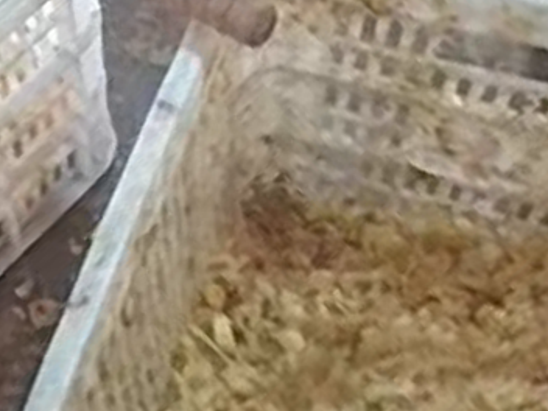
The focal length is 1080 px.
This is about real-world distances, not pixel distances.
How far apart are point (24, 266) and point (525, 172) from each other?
381 millimetres

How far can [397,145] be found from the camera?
75.9cm

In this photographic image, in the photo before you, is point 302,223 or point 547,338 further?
point 302,223

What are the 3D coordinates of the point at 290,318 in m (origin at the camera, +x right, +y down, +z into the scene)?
(0.011, 0.079, 0.764)

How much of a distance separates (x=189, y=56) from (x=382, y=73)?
0.17 meters

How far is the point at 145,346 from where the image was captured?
0.65 m

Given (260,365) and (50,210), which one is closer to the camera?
(260,365)

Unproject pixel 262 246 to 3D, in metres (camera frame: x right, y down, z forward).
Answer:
(-0.009, 0.031, 0.806)

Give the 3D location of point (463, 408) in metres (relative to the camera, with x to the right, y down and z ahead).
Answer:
(0.114, 0.124, 0.682)

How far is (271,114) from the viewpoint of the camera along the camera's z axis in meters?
0.78

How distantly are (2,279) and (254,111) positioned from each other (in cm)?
24.4

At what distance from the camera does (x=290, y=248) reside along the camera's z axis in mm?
817

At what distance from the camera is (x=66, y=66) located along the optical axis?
0.73 metres

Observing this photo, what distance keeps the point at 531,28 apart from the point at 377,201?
0.749 ft

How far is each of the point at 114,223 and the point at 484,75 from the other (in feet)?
0.89

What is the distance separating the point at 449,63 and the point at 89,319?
0.30 meters

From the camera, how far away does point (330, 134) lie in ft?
2.56

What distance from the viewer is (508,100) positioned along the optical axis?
69.3 centimetres

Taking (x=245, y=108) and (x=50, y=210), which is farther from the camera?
(x=50, y=210)

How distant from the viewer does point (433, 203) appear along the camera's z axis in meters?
0.81

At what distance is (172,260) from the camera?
0.67 meters
